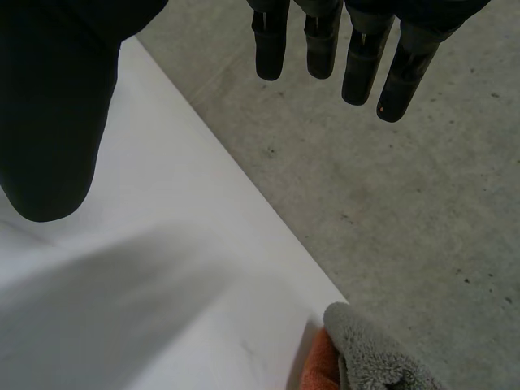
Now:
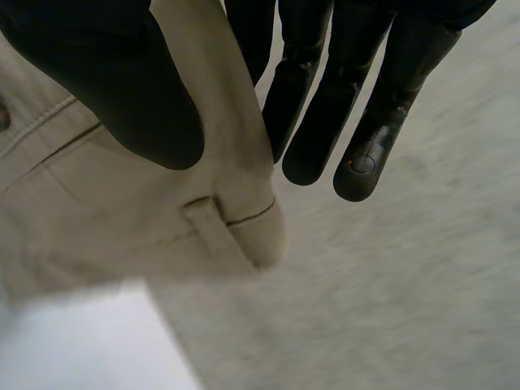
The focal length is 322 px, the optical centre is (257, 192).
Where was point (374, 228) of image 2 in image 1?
[474, 78]
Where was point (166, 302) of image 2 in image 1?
[261, 177]
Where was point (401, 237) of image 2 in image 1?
[504, 84]
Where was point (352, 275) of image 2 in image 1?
[449, 128]
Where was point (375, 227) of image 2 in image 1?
[475, 77]
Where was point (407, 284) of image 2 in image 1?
[508, 130]
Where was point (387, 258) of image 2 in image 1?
[488, 107]
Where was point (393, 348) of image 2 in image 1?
[491, 192]
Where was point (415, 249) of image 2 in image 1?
[519, 94]
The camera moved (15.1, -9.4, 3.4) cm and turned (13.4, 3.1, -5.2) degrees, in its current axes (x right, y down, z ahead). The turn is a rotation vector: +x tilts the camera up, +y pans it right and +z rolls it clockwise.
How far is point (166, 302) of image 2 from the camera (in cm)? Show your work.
Same point in image 1: (261, 177)
Lens distortion: small
Without the rotation = (261, 177) rotated by (-13.4, -3.1, 5.2) degrees = (241, 253)
Disparity in x = 241 - 166 = 75 px
Pixels from centre = 241 - 257 = -16 px
Depth = (focal length * move right - pixels from centre * move ahead) / disparity = (322 * 15.1 - (-16) * 3.4) / 75 = (4862.2 - (-54.4)) / 75 = 4916.6 / 75 = 65.6 cm
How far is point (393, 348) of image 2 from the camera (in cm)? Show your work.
Same point in image 1: (491, 192)
Lens distortion: small
Without the rotation = (491, 192) rotated by (-13.4, -3.1, 5.2) degrees = (469, 288)
Disparity in x = 469 - 393 = 76 px
Pixels from centre = 469 - 257 = 212 px
Depth = (focal length * move right - pixels from centre * move ahead) / disparity = (322 * 15.1 - 212 * 3.4) / 76 = (4862.2 - 720.8) / 76 = 4141.4 / 76 = 54.5 cm
